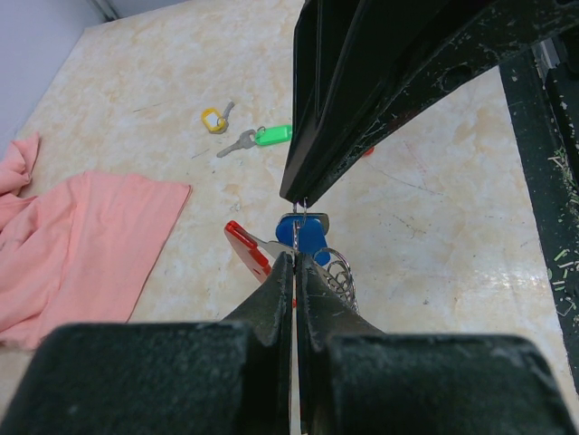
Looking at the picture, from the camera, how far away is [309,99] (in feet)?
0.488

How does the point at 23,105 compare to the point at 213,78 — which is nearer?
the point at 213,78

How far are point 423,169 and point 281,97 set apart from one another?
19.9cm

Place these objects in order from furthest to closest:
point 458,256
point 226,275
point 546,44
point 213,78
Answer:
point 213,78 → point 546,44 → point 226,275 → point 458,256

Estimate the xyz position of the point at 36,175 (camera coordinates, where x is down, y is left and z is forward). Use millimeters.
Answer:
(-61, 369, 500)

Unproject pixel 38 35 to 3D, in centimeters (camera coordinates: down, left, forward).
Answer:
(-32.2, 45.3, 62.0)

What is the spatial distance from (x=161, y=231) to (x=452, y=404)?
38.1 cm

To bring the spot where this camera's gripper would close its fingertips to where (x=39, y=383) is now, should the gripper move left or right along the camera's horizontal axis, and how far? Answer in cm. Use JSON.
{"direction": "left", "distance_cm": 2.4}

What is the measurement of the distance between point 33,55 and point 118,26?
15.4 centimetres

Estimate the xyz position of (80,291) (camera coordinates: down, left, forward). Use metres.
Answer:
(0.074, 0.216, 0.355)

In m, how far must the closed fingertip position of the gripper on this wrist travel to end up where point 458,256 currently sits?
0.182

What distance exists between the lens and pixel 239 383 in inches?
1.45

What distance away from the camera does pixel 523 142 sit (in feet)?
1.066

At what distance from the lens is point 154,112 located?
1.617ft

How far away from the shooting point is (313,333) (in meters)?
0.073

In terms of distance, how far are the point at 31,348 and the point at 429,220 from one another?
393mm

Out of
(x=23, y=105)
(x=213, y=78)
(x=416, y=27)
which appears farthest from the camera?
(x=23, y=105)

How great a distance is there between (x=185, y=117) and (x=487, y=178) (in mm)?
366

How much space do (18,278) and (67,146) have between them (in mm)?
225

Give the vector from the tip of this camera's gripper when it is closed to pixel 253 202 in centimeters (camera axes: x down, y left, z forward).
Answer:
(-3.5, 4.2, 21.4)

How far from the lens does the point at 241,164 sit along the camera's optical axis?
1.296 feet

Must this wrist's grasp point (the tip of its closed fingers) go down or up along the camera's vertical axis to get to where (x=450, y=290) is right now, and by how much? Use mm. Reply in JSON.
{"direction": "down", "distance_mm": 36}

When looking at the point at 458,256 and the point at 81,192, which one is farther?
the point at 81,192

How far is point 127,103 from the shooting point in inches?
20.68

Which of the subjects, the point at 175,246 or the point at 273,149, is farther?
the point at 273,149

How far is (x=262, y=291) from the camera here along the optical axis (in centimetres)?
10.5

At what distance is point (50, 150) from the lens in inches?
20.57
